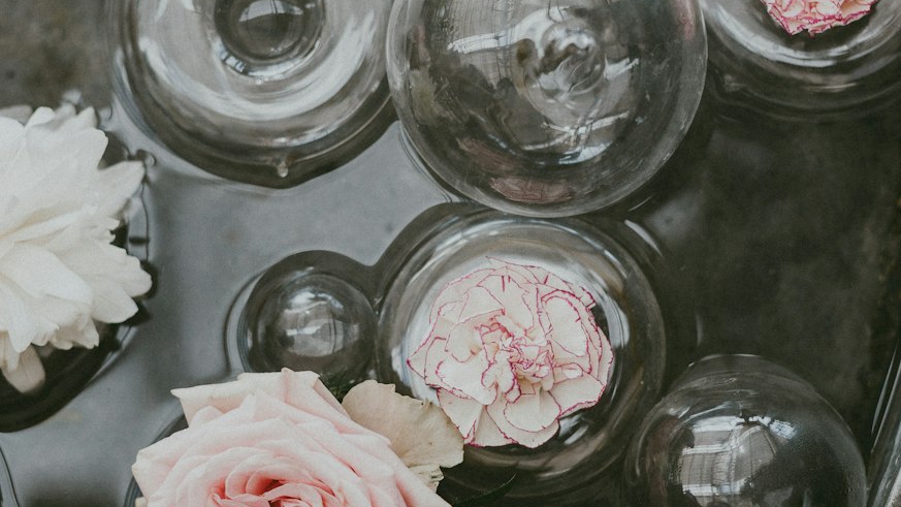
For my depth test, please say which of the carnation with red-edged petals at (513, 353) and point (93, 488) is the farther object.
point (93, 488)
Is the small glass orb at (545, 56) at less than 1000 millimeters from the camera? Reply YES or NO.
YES
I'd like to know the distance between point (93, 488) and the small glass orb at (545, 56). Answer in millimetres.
202 millimeters
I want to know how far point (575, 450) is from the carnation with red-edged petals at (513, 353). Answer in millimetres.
64 millimeters
